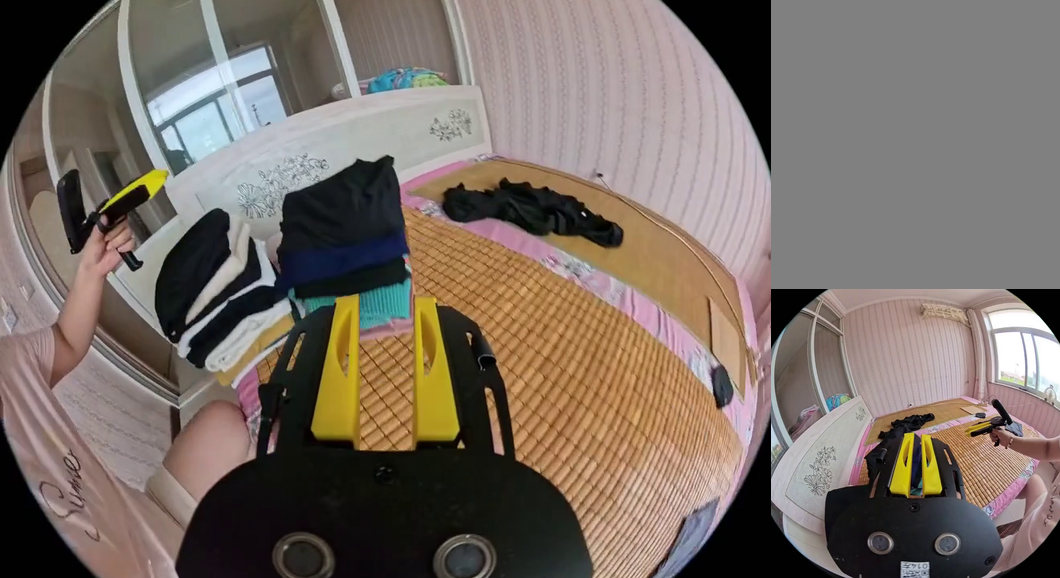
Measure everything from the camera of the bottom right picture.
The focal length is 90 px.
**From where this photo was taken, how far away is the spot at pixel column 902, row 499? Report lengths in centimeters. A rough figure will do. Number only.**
5

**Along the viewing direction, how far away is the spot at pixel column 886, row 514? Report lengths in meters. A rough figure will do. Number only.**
0.04

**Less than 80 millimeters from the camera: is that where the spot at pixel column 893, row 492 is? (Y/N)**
Y

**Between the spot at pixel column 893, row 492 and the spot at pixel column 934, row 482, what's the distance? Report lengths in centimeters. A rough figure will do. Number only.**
3

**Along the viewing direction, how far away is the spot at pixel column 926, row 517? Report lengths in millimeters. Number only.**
40

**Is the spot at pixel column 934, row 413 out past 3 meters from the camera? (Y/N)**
N

